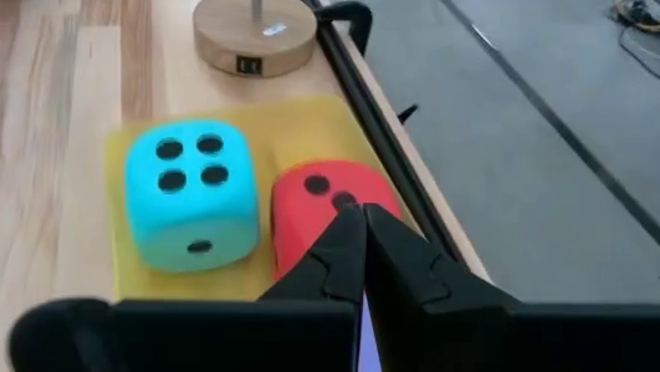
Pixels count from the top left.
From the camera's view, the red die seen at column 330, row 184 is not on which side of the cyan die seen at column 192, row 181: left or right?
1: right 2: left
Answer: 2
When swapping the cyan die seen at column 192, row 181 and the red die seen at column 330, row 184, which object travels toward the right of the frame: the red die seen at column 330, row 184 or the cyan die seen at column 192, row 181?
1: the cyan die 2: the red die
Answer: 1
